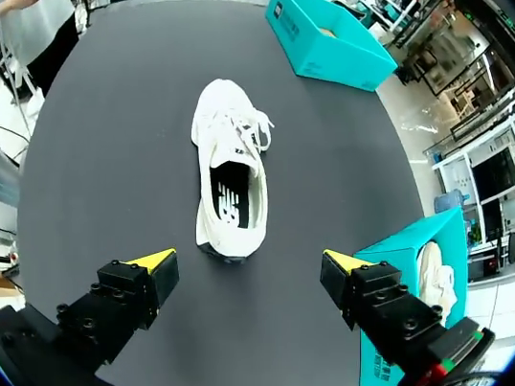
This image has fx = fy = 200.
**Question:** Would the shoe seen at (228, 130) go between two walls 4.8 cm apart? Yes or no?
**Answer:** No

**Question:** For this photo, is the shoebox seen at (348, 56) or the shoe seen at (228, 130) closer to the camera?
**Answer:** The shoe

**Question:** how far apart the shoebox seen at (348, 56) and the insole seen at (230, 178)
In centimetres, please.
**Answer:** 41.5 cm

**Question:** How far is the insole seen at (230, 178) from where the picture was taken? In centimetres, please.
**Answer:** 27.4 cm

